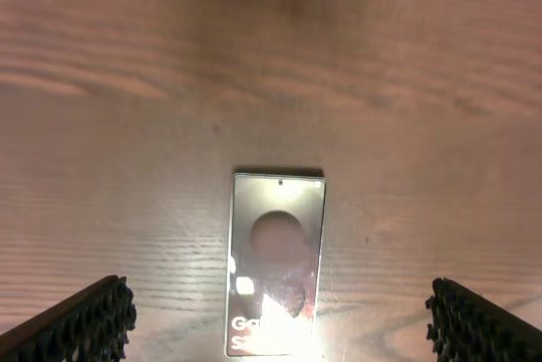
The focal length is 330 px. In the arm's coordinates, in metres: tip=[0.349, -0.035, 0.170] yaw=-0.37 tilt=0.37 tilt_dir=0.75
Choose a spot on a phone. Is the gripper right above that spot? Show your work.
Phone: pixel (276, 200)
Spot straight below the gripper: (251, 196)
Offset right in the image ≈ 0.020 m
Offset up in the image ≈ -0.004 m
Image right, in the arm's axes = (cos(yaw), sin(yaw)) = (cos(-0.37), sin(-0.37)) = (0.932, -0.362)
Image up, in the arm's axes = (-sin(yaw), cos(yaw)) = (0.362, 0.932)
Move = offset right × image right + offset up × image up = 0.020 × (0.932, -0.362) + (-0.004) × (0.362, 0.932) = (0.017, -0.011) m
Target = tip + move = (0.349, -0.035) + (0.017, -0.011) = (0.366, -0.046) m
Length of the move = √(0.017² + (-0.011)²) = 0.02025 m
Lined up (within 0.02 m)? 0.02025 ≥ 0.02, so no
